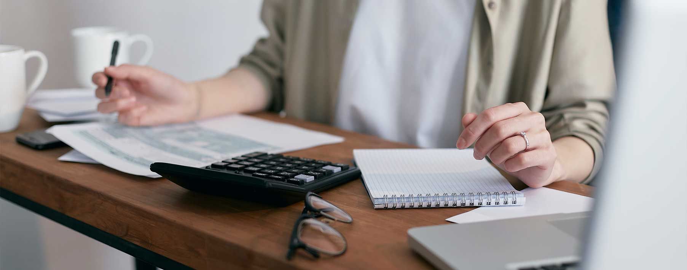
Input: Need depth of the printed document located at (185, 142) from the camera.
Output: 79.2 centimeters.
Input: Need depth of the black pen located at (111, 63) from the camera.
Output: 87.8 centimeters.
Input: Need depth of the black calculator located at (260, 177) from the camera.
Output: 60.5 centimeters.
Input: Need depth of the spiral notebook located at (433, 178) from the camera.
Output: 65.9 centimeters.
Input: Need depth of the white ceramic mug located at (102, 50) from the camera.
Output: 104.3 centimeters.
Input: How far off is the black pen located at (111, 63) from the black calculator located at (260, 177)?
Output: 37.0 centimeters.
